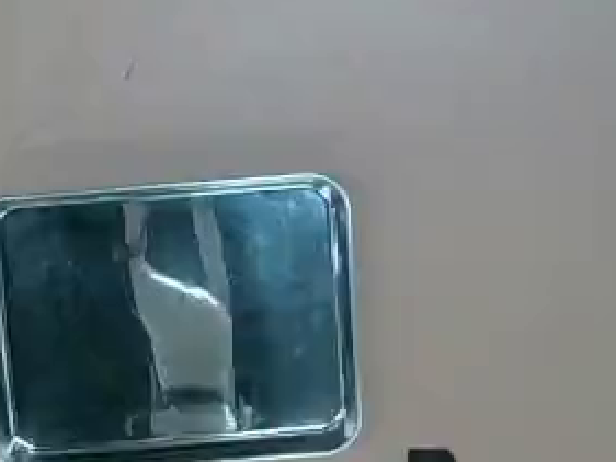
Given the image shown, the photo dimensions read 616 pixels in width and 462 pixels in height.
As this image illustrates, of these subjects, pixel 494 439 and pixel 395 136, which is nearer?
pixel 395 136

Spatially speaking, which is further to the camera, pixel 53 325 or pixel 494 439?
pixel 494 439

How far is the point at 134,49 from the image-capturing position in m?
0.579

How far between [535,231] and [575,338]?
86mm

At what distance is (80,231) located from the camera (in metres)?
0.587

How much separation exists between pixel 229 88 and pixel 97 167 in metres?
0.109

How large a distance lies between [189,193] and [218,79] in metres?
0.083

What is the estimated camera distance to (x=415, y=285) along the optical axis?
2.081ft

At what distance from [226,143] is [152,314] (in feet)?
0.437

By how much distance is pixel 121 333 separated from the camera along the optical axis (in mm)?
604

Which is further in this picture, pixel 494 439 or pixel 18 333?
pixel 494 439

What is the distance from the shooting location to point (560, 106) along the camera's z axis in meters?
0.625

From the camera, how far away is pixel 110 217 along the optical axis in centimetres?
58.8

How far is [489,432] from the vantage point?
0.660m

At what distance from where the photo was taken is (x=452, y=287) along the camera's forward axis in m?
0.638

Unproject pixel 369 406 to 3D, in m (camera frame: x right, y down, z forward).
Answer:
(0.043, 0.128, 0.646)

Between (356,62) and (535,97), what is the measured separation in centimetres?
13.2

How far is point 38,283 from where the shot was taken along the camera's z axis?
0.589 metres

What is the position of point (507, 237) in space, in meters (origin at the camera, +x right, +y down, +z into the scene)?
(0.142, 0.003, 0.637)

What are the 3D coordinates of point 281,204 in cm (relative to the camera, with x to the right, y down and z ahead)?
(-2.0, -1.9, 60.3)

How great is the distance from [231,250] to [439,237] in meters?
0.151
